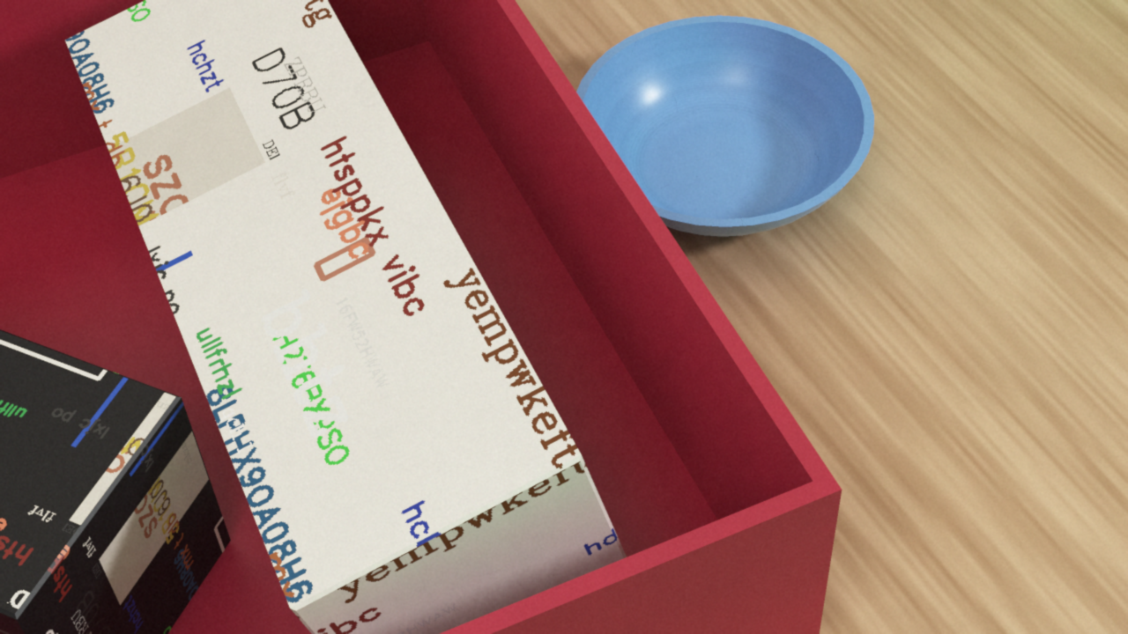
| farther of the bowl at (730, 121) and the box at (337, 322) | the bowl |
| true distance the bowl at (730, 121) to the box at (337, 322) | 189 mm |
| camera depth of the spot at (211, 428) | 481 mm |
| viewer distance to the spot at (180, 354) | 499 mm |
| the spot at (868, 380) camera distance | 487 mm |
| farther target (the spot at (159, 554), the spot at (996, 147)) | the spot at (996, 147) |
